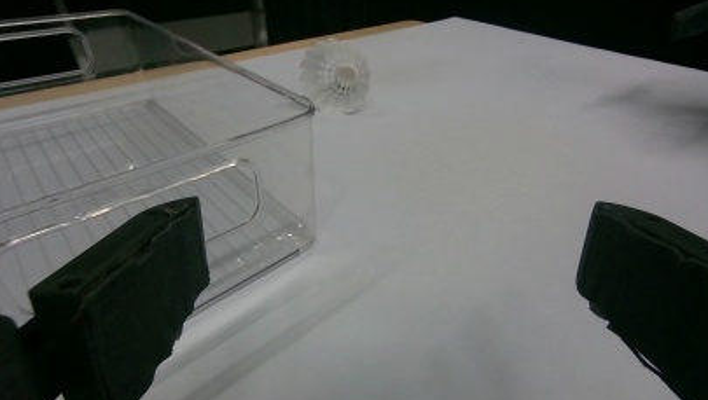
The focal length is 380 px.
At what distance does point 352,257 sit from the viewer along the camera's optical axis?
7.96 inches

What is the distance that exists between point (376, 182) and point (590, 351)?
0.497 feet

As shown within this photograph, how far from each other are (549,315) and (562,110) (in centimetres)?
27.2

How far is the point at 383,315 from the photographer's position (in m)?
0.174

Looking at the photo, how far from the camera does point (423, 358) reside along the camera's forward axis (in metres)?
0.157

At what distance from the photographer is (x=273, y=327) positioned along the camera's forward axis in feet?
0.545

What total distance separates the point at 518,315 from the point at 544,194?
0.112 m

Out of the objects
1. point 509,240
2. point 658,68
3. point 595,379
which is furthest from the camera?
point 658,68

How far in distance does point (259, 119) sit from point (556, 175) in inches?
8.47

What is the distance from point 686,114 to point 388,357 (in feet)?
1.389

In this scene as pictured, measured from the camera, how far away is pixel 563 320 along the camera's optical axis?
0.176 m

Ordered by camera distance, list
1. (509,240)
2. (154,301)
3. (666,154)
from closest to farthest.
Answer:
(154,301) < (509,240) < (666,154)

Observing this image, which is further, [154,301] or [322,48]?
[322,48]

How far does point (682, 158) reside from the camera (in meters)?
0.308

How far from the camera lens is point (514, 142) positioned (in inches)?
12.50

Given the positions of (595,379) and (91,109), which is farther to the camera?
(91,109)

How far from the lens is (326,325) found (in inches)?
6.61

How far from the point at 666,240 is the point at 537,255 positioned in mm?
152

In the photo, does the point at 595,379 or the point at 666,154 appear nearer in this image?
the point at 595,379

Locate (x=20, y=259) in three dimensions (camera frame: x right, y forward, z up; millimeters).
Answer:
(-100, 114, -18)

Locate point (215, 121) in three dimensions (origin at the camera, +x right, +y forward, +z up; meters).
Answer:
(-0.091, 0.251, 0.052)

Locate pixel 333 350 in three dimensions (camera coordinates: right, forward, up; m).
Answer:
(-0.009, 0.159, -0.063)

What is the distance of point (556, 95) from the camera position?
41.2 cm
